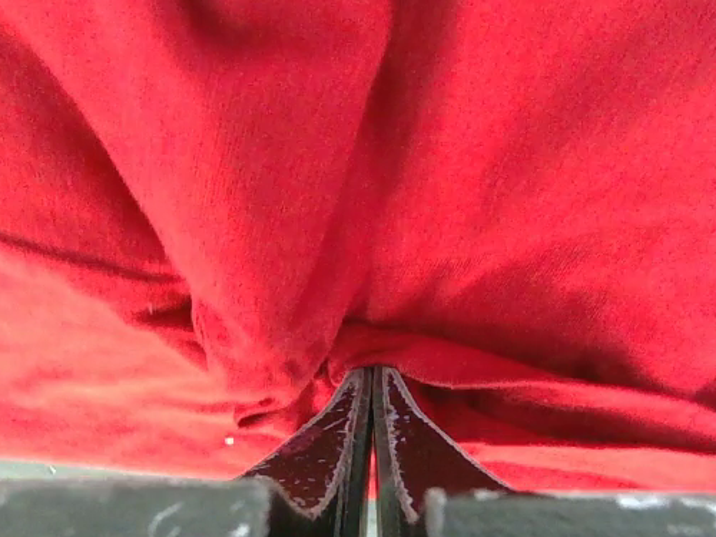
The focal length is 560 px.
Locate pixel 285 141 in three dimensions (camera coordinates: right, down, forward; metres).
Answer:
(-0.012, -0.022, 0.098)

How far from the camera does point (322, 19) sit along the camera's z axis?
0.089 meters

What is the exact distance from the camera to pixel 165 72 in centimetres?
9.1

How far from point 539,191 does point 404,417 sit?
5.2 cm

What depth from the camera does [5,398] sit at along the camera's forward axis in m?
0.184

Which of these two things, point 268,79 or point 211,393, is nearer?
point 268,79

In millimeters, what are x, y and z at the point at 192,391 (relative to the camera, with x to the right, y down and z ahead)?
(-50, 37, 170)

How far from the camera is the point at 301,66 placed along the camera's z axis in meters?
0.092

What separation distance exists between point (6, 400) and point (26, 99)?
0.118m

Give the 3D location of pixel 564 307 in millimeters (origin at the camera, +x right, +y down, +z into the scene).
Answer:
(50, 9, 132)

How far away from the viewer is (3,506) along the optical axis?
0.109 feet

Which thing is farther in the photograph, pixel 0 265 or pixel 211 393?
pixel 211 393

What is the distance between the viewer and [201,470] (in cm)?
20.3

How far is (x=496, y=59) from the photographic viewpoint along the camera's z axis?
0.096m

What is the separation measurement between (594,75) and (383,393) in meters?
0.072

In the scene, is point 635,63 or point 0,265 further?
point 0,265

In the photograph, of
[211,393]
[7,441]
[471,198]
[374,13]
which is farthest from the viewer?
[7,441]

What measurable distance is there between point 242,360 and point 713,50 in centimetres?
11.4

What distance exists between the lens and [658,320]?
132mm

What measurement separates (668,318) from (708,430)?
4.9 centimetres

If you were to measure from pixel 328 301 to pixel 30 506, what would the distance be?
0.309 ft

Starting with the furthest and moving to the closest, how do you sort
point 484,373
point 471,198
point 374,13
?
1. point 484,373
2. point 471,198
3. point 374,13

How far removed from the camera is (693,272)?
123 mm
